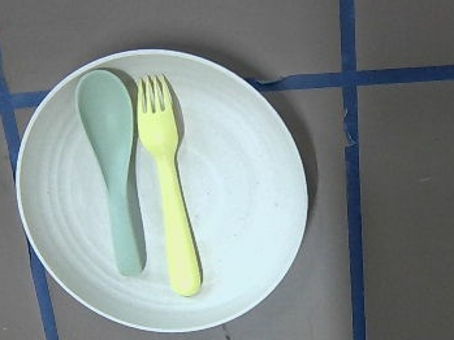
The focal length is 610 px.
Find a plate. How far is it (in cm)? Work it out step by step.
Pixel: (243, 184)
Opposite edges: (16, 180), (307, 202)
Apparent size = √((307 - 16)² + (202 - 180)²) = 292 px
Real size ≈ 19.7 cm
Distance = focal length × real size / apparent size = 610 × 19.7 / 292 = 41.2 cm
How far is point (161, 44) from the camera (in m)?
0.409
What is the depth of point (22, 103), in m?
0.421
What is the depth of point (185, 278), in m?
0.443
